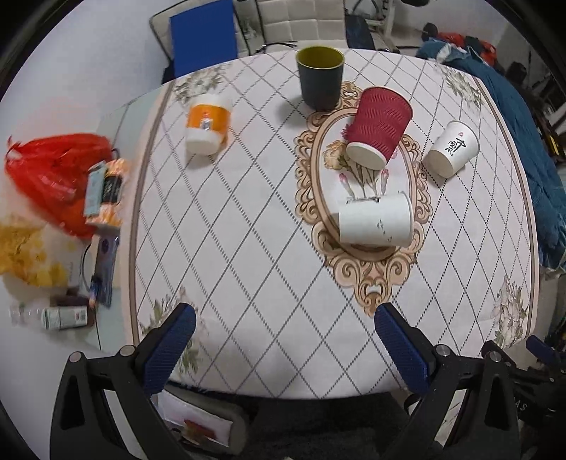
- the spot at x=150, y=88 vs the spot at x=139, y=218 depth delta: 31.6 cm
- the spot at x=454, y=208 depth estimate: 27.4 cm
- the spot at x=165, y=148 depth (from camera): 36.5 cm
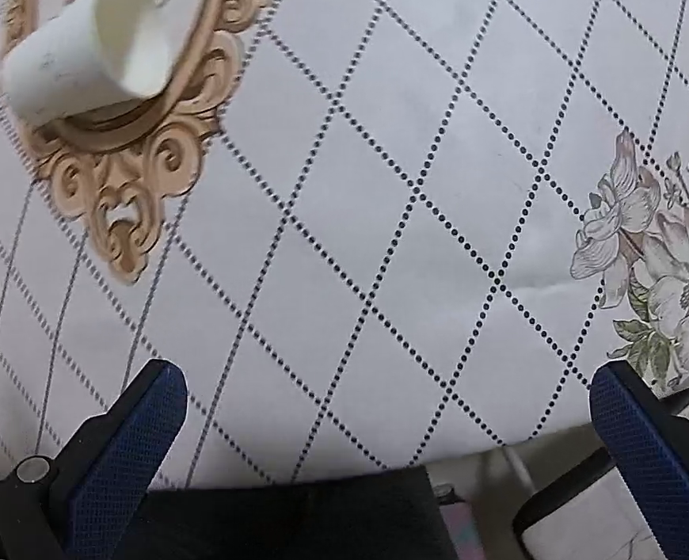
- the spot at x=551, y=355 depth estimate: 24.7 cm
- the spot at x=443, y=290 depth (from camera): 25.1 cm
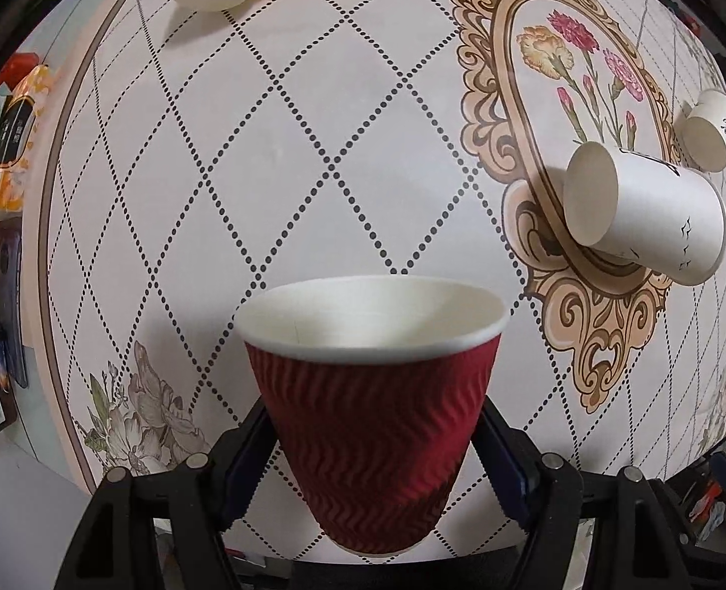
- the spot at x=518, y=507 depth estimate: 5.8 cm
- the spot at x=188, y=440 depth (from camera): 15.5 cm
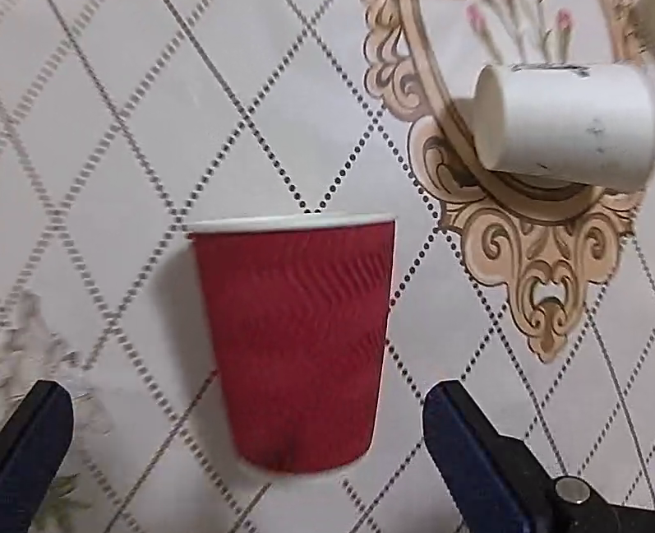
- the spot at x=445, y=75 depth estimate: 26.7 cm
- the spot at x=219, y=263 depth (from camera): 18.4 cm
